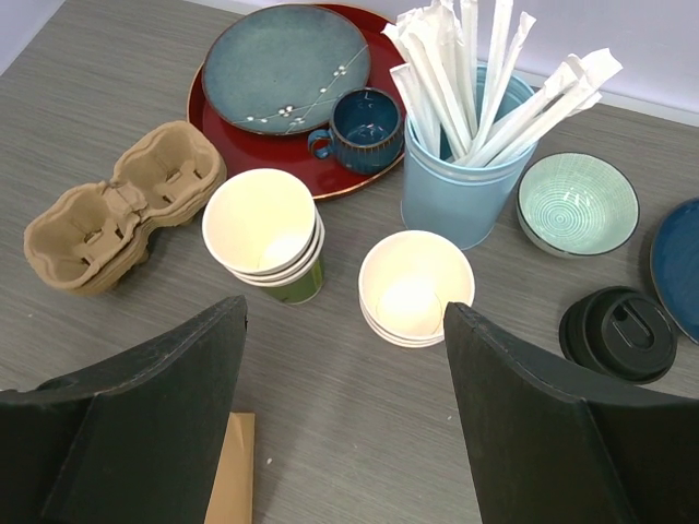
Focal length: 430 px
The cup stacks at column 262, row 224 sits 32.8 centimetres from the camera.
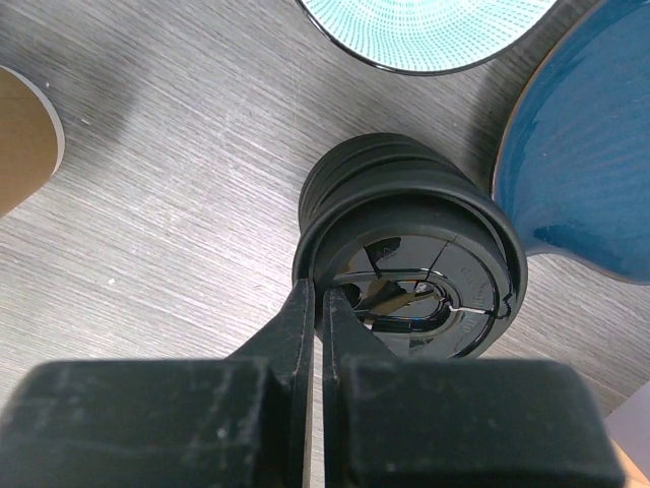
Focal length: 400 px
The surface at column 490, row 264 sits 12.7 centimetres from the camera.
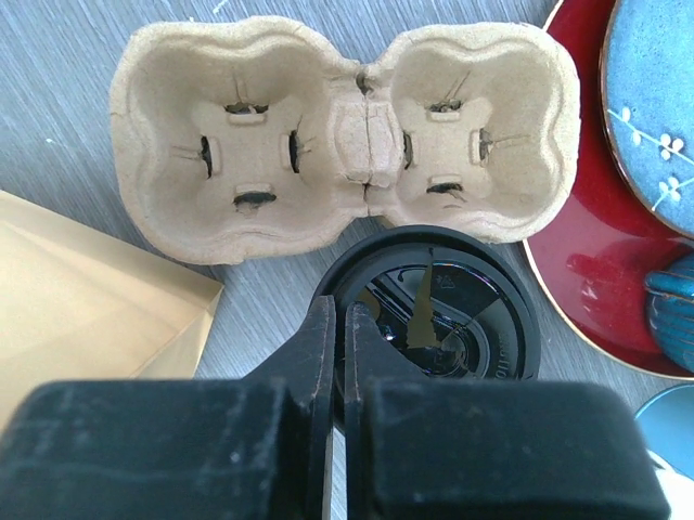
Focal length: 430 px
The black lid at column 445, row 314 sits 15.5 centimetres from the camera.
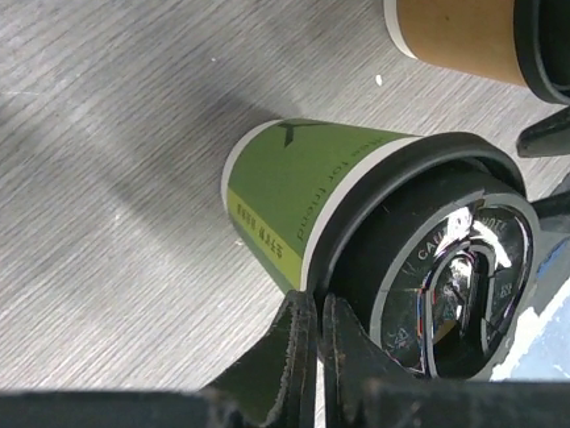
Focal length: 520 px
The surface at column 258, row 86 sits 23.9 centimetres from the camera.
